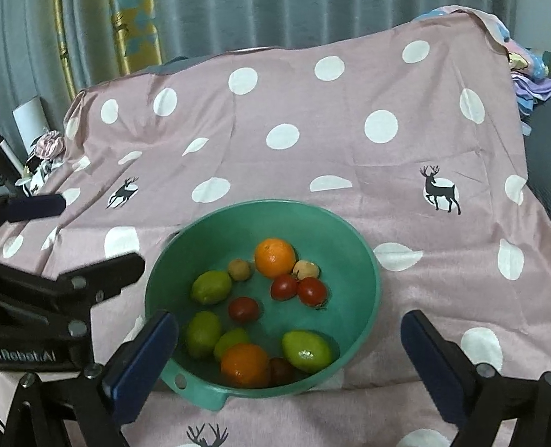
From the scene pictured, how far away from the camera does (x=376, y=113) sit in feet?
1.606

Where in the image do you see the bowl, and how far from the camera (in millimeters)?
(368, 256), 225 millimeters

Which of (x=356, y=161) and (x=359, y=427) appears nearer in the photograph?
(x=359, y=427)

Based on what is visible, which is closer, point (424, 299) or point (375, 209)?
point (424, 299)

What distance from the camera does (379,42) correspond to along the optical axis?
18.91 inches

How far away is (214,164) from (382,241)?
348 mm

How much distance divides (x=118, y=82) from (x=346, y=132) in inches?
24.56

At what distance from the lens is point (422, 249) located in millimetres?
323

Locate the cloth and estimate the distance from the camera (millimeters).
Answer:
(335, 122), 526 millimeters

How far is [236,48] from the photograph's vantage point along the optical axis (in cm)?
87.9

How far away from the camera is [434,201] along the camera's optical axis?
1.314 ft

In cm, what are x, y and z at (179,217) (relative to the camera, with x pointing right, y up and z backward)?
(-15.3, 1.0, -41.7)

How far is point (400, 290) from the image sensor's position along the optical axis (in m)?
0.280

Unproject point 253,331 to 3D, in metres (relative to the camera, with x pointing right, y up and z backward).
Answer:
(-0.024, -0.109, -0.263)

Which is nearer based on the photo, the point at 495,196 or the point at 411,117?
the point at 495,196

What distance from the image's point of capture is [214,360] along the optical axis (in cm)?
22.8

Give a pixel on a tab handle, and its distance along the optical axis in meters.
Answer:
(197, 382), 0.155 meters

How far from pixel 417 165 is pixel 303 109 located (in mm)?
264

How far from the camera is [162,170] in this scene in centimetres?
54.0

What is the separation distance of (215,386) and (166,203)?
14.24 inches
